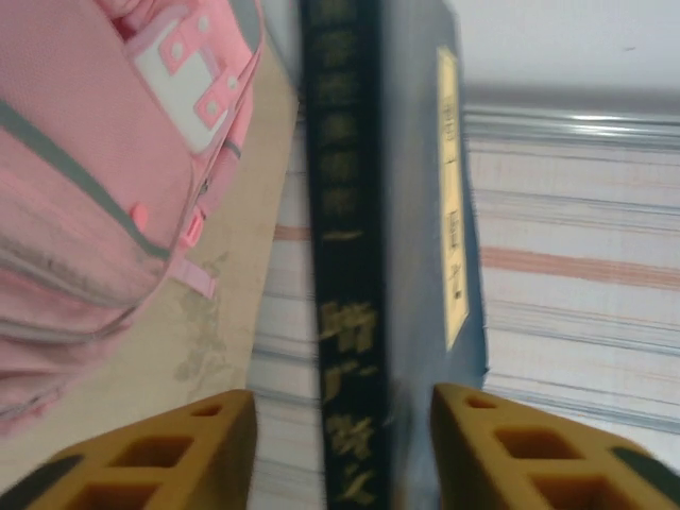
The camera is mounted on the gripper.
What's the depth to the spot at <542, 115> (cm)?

73.4 cm

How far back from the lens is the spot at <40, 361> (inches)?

9.7 in

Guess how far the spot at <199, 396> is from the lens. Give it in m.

0.534 m

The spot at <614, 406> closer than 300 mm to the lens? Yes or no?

no

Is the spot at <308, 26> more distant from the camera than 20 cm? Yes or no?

no

